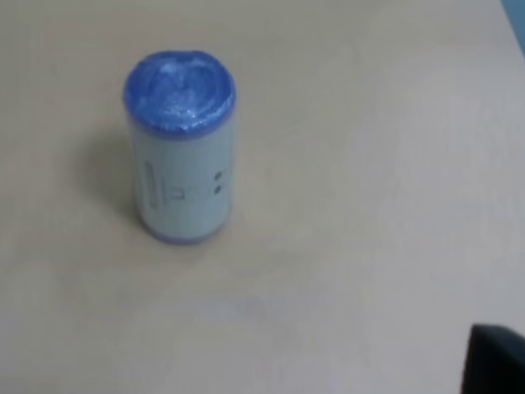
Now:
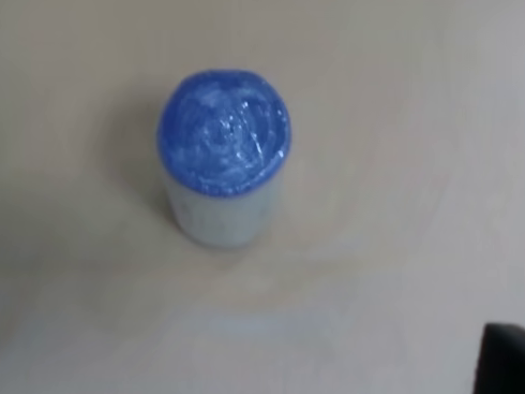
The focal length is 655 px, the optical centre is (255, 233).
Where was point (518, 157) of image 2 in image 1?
[440, 171]
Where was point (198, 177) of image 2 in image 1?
[158, 119]
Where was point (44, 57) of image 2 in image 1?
[32, 110]
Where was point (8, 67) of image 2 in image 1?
[0, 117]
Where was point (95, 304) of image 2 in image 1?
[67, 293]
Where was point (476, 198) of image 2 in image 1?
[408, 201]
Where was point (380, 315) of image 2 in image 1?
[333, 294]
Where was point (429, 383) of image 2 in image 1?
[384, 350]
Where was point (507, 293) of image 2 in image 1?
[446, 273]
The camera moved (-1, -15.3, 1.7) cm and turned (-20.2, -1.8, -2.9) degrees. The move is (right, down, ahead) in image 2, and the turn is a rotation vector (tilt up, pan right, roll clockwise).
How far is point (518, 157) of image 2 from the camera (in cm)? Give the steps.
In image 1: (440, 171)
Lens distortion: small
Without the rotation = (440, 171) rotated by (20.2, 1.8, 2.9) degrees = (492, -71)
Disparity in y = -71 − 157 = -228 px
Pixels from centre = -71 − 233 = -304 px
Depth = (focal length × move down − pixels from centre × move ahead) ÷ disparity = (655 × (-15.3) − (-304) × 1.7) ÷ (-228) = (-10021.5 − (-516.8)) ÷ (-228) = -9504.7 ÷ (-228) = 41.7 cm
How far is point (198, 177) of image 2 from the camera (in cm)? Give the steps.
In image 1: (158, 119)
Lens distortion: small
Without the rotation = (158, 119) rotated by (20.2, 1.8, 2.9) degrees = (180, -150)
Disparity in y = -150 − 177 = -327 px
Pixels from centre = -150 − 233 = -383 px
Depth = (focal length × move down − pixels from centre × move ahead) ÷ disparity = (655 × (-15.3) − (-383) × 1.7) ÷ (-327) = (-10021.5 − (-651.1)) ÷ (-327) = -9370.4 ÷ (-327) = 28.7 cm
